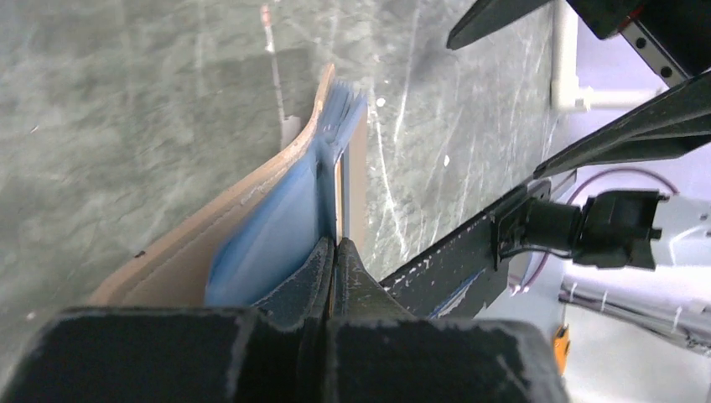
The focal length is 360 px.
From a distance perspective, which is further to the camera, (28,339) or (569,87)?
(569,87)

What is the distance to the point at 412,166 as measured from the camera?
0.294 metres

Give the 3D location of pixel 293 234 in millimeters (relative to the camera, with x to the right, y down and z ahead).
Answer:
(-20, 10, 121)

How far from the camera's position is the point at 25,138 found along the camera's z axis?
0.403 ft

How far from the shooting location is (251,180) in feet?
0.606

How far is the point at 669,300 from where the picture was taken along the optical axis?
0.656m

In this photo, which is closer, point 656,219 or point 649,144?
point 649,144

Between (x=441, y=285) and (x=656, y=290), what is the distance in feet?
1.898

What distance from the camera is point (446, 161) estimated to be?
33.2cm

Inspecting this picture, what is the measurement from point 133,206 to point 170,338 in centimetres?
14.0

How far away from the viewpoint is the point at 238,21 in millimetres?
171

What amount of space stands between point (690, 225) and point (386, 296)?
1.368ft

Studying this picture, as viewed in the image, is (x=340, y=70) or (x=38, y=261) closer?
(x=38, y=261)

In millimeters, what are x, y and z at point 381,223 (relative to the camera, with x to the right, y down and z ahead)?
(20, 15, 274)

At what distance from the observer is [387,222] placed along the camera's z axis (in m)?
0.280

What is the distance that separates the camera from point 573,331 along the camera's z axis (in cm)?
91.2

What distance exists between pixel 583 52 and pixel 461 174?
461mm

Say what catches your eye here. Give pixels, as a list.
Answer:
- card holder (252,227)
